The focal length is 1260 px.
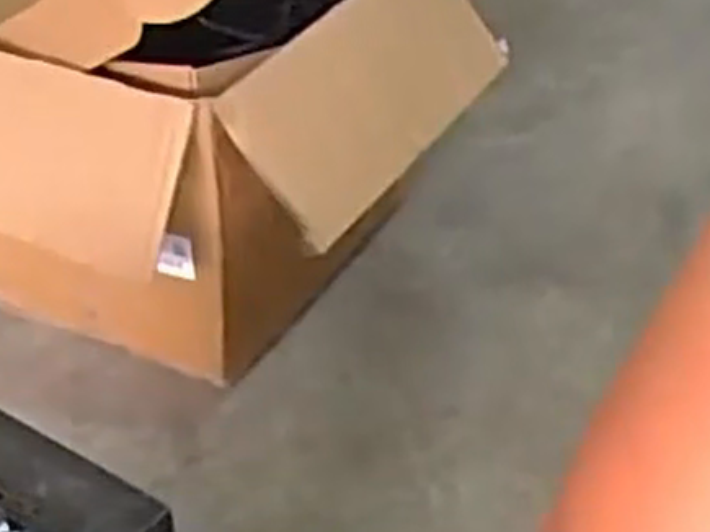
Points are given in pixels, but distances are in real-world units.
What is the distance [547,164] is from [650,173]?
11.1 cm

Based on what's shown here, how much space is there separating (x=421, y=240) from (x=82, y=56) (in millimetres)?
430

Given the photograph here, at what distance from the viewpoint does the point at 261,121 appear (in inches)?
39.46

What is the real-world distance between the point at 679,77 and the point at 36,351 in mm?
882

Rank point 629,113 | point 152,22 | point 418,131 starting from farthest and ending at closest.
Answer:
point 629,113, point 418,131, point 152,22

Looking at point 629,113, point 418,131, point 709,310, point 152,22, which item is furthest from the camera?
point 629,113

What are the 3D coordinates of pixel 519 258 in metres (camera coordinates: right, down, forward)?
(0.167, -0.007, 1.294)

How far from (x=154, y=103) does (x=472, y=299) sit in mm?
405

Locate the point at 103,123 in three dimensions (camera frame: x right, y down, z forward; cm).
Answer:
(-20.0, -11.3, 99.1)

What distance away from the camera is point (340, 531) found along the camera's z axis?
968mm

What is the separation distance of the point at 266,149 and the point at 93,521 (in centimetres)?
48.4

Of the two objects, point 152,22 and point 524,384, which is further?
point 524,384

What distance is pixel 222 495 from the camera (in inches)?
39.71

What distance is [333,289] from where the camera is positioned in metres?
1.223

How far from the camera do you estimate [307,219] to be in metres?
0.984

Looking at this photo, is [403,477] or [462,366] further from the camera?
[462,366]

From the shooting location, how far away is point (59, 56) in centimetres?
102.6

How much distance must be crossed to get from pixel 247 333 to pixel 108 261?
15.5cm

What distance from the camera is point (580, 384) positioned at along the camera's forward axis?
3.721 feet

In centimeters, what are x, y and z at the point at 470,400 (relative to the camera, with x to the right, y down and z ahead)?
(10.3, 12.1, 113.5)

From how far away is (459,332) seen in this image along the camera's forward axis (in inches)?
47.18

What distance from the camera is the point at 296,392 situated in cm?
114.1
